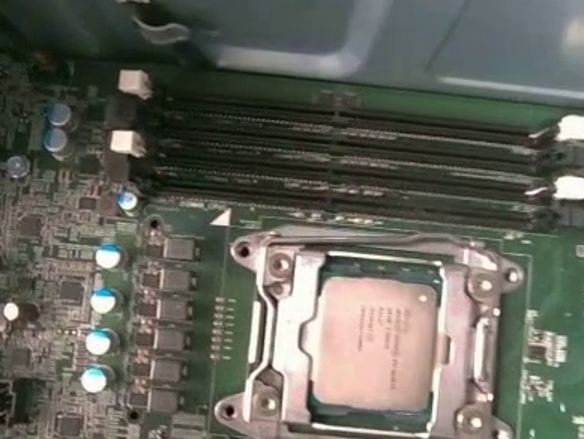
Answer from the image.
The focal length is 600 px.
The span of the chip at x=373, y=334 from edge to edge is 0.043 meters.
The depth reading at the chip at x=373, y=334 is 0.203 meters.
